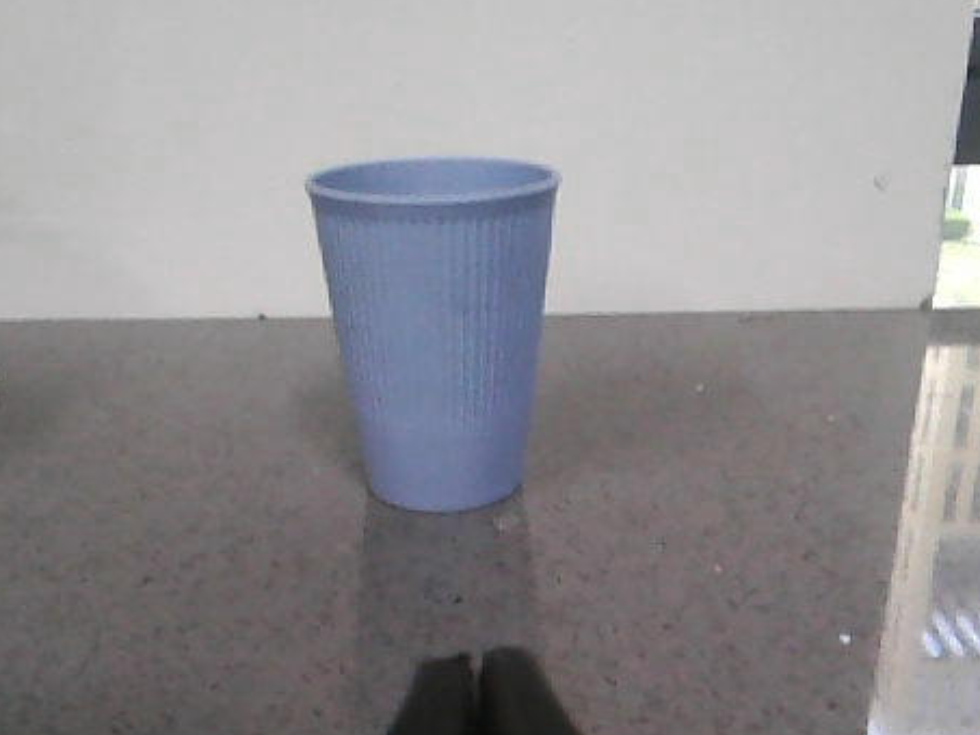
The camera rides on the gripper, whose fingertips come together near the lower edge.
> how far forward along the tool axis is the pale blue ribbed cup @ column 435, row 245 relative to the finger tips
8.2 in
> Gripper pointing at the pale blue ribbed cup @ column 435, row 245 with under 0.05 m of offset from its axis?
Yep
